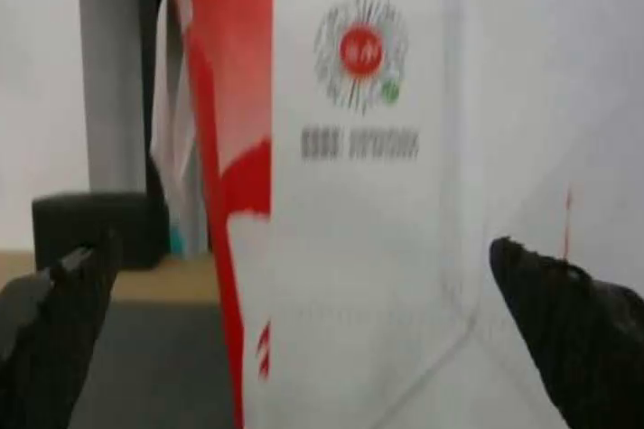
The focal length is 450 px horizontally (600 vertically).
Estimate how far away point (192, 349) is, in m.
0.462
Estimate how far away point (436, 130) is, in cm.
21.2
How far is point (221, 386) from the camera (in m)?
0.395
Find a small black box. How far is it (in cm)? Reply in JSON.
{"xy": [69, 221], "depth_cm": 73.6}
